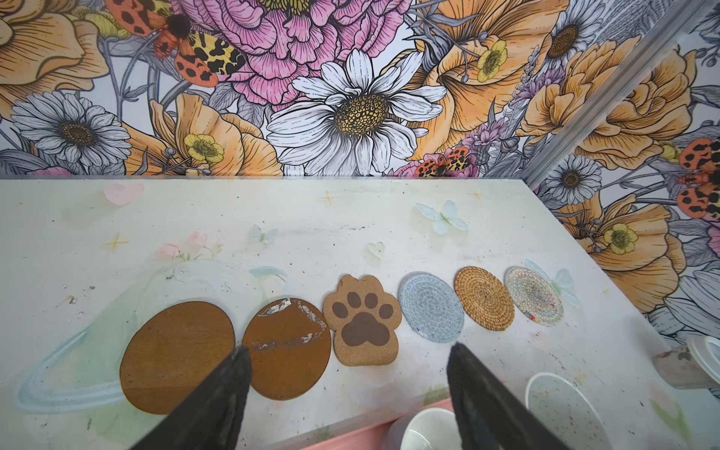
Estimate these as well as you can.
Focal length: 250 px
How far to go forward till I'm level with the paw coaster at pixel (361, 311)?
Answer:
Close to 21 cm.
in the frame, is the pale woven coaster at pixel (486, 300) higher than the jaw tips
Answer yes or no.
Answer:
Yes.
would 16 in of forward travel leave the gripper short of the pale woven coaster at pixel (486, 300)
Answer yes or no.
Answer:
No
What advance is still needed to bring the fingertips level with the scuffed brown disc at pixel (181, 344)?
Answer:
Approximately 14 cm.
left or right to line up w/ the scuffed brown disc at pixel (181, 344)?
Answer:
The scuffed brown disc at pixel (181, 344)? left.
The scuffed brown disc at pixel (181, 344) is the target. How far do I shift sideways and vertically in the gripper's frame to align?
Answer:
Go 20 cm to the left and 17 cm down.
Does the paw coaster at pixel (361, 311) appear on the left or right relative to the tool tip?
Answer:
Right, I think.
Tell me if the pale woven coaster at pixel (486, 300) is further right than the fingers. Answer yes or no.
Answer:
Yes
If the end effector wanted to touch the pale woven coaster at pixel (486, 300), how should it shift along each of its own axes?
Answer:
The TCP reaches the pale woven coaster at pixel (486, 300) after a tool-frame translation of 23 cm to the right, 23 cm down and 26 cm forward.
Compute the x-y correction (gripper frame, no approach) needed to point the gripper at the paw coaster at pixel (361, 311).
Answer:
The in-plane displacement from the gripper axis to the paw coaster at pixel (361, 311) amounts to 1 cm to the right and 19 cm down.
